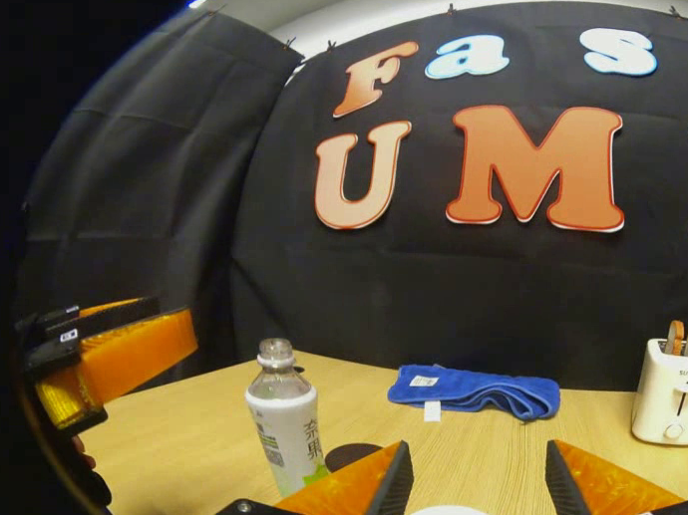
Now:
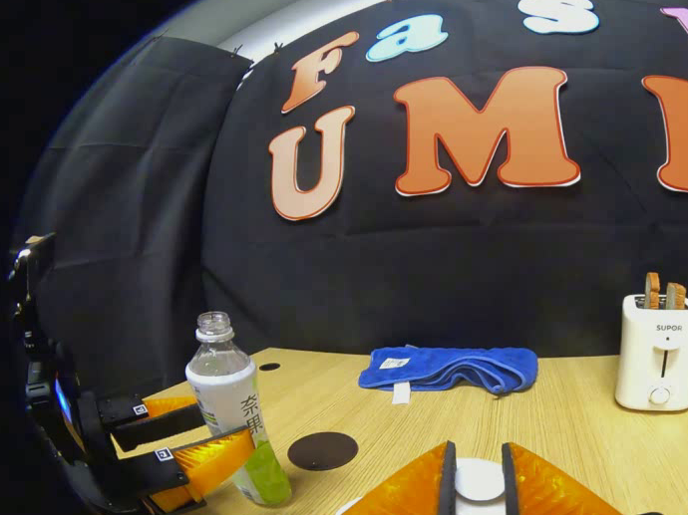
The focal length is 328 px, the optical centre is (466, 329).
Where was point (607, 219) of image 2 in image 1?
[641, 265]
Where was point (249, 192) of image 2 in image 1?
[291, 193]
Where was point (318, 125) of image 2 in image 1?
[372, 135]
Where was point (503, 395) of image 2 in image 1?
[529, 421]
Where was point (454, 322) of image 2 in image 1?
[484, 347]
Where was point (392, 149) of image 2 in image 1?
[446, 173]
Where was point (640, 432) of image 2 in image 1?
[652, 462]
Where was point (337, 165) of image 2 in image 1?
[388, 181]
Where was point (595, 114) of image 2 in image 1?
[643, 161]
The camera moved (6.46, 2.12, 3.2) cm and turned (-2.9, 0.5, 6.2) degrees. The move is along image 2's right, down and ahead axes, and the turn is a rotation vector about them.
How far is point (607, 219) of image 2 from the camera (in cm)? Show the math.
Match in image 1: (641, 265)
Lens distortion: too large to triangulate
Depth ≈ 55.3 cm
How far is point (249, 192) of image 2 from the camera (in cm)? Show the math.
Match in image 1: (291, 193)
Lens distortion: too large to triangulate
Depth ≈ 68.2 cm
